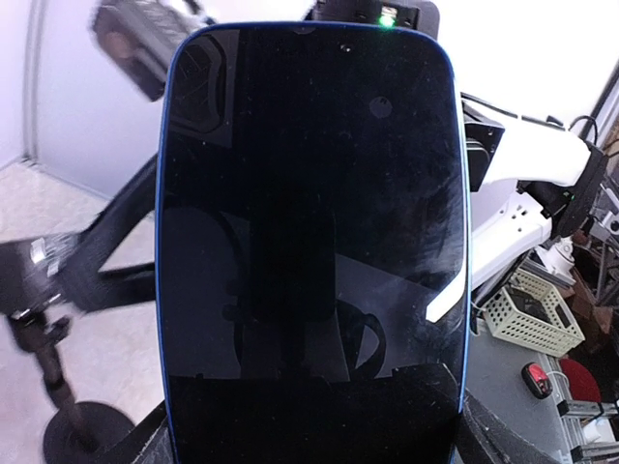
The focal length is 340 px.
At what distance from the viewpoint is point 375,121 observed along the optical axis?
2.78 inches

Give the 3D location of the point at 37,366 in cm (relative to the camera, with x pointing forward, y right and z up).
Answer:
(28.2, -31.3, -15.4)

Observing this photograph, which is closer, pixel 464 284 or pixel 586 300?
pixel 464 284

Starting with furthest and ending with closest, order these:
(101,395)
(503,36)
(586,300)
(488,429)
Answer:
(586,300) → (503,36) → (101,395) → (488,429)

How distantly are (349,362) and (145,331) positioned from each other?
0.400m

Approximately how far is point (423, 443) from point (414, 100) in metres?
0.081

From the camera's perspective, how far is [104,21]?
0.108 metres

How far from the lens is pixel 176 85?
0.228 ft

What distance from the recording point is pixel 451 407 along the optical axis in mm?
70

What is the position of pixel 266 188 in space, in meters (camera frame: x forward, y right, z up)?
(0.070, -0.009, 0.009)

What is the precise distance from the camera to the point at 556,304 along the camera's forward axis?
734mm

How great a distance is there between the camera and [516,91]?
1.468ft

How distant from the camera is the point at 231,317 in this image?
0.069 m

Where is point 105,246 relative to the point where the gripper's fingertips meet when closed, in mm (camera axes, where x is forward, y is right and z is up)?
(7, -70, 46)

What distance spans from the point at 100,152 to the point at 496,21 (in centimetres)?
73.7

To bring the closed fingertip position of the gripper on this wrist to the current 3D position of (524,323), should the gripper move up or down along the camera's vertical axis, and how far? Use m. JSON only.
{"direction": "down", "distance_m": 0.134}

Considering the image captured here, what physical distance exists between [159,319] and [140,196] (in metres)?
0.055

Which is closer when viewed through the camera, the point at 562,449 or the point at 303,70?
the point at 303,70

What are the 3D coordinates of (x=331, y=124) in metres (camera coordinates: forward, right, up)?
(0.070, 0.004, 0.023)

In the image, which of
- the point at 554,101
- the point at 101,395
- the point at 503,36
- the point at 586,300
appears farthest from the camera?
the point at 586,300

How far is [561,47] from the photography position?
0.392 metres

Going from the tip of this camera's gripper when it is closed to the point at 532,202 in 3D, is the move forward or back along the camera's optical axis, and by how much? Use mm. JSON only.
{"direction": "forward", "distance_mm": 257}

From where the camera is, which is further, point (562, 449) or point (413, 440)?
point (562, 449)

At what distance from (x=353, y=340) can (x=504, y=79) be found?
54.5 cm

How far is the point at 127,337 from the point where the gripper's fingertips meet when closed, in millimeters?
367

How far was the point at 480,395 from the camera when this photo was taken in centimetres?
48.4

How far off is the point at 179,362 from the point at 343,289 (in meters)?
0.039
